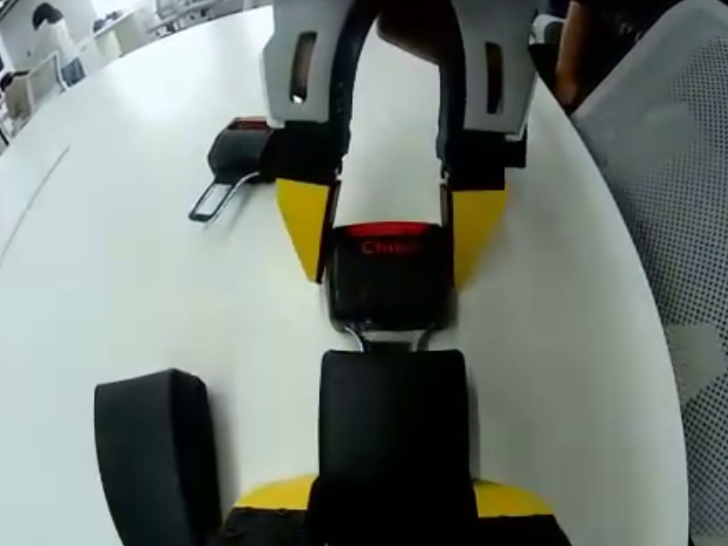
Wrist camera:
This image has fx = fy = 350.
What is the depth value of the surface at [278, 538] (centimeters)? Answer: 6.3 centimeters
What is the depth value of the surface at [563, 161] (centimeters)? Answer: 21.1 centimeters
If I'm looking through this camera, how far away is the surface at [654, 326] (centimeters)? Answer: 14.3 centimeters
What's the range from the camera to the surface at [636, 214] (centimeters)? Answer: 19.7 centimeters
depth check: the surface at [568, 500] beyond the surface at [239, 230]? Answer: no
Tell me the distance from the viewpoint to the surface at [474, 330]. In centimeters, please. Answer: 15.0 centimeters
